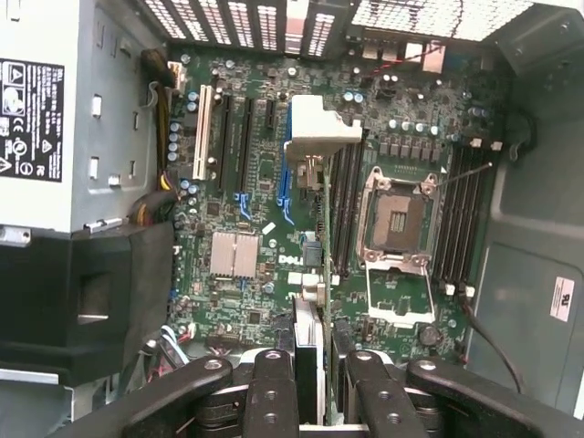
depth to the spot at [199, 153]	33.2 cm
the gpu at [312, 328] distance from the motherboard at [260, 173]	23.4 cm
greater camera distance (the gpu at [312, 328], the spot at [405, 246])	The spot at [405, 246]
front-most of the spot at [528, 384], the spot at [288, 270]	The spot at [528, 384]
